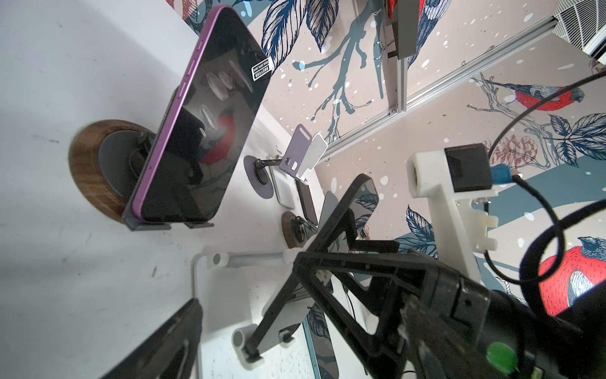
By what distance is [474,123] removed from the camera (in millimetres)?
746

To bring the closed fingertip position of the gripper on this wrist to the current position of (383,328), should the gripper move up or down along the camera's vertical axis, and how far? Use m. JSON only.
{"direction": "down", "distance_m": 0.023}

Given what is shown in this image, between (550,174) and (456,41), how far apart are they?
47.5cm

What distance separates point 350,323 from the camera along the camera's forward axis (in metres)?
0.12

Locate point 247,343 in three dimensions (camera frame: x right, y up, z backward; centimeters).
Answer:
(-3.7, -10.3, -14.8)

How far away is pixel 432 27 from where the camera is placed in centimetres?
63.0

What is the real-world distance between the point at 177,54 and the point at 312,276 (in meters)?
0.36

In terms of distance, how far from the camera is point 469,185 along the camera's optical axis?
14.3cm

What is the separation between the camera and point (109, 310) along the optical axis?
12.9cm

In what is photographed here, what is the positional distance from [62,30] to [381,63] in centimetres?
72.6

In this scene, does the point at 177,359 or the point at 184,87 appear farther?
the point at 184,87

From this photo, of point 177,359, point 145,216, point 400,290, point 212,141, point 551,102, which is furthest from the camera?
point 551,102

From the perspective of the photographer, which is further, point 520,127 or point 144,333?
point 520,127

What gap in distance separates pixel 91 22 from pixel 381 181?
32.59 inches

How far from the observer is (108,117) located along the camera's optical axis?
181 millimetres

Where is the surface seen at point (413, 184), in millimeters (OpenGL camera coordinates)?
(89, 0, -169)

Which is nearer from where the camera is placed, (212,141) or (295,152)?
(212,141)

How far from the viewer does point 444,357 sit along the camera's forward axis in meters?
0.07

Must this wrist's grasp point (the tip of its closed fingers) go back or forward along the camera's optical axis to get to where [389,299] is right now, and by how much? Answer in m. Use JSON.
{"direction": "forward", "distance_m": 0.022}

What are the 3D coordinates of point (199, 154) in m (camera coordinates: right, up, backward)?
(-0.075, 0.021, -0.158)

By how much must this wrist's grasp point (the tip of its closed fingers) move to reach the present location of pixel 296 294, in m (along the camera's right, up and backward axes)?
(-0.004, -0.023, -0.058)

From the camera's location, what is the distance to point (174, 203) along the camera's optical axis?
15.3 cm

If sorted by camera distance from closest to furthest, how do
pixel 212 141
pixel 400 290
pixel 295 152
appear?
pixel 400 290
pixel 212 141
pixel 295 152

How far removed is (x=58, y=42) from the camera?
170mm

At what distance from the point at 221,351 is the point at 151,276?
86 millimetres

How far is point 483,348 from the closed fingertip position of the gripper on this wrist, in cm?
11.3

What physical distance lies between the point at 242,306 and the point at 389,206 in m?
0.70
